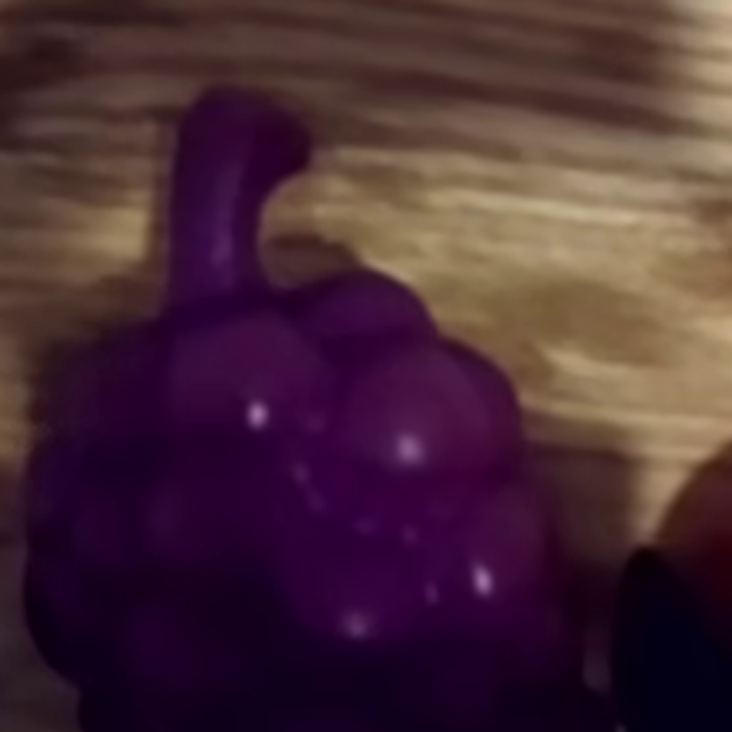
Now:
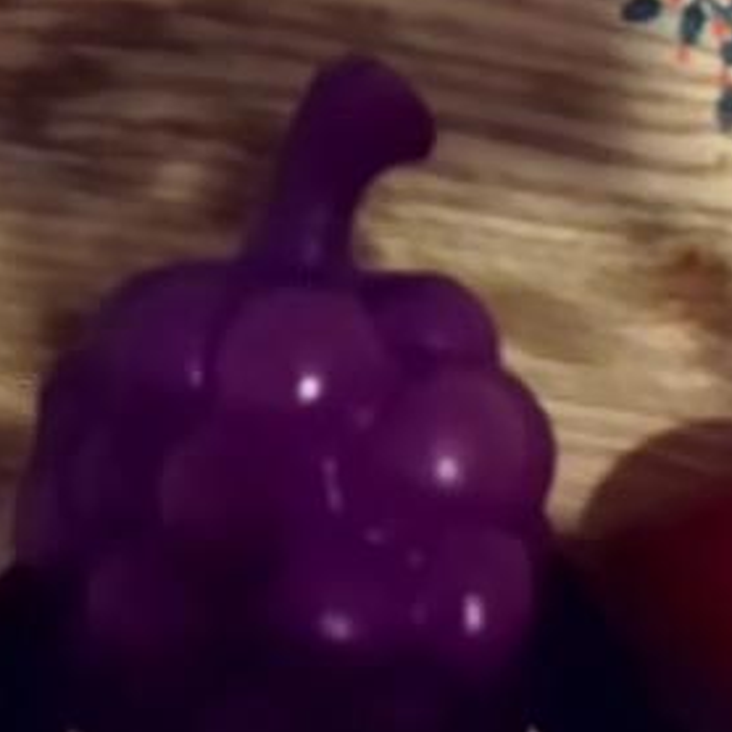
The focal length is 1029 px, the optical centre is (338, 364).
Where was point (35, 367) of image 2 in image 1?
[16, 408]
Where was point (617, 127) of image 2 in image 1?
[678, 91]
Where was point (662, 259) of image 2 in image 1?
out of view
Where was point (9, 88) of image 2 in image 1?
out of view
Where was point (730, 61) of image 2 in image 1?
out of view
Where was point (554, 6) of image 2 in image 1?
out of view
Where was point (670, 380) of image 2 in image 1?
out of view
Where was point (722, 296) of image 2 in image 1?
out of view
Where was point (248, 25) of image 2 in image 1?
out of view
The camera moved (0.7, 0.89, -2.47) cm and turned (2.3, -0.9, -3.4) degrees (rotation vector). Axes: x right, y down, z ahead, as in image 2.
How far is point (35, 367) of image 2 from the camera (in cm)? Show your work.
Match in image 1: (16, 408)
Lens distortion: too large to triangulate
Depth: about 16.8 cm
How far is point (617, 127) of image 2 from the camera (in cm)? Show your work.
Match in image 1: (678, 91)
Lens distortion: too large to triangulate
Depth: about 16.5 cm
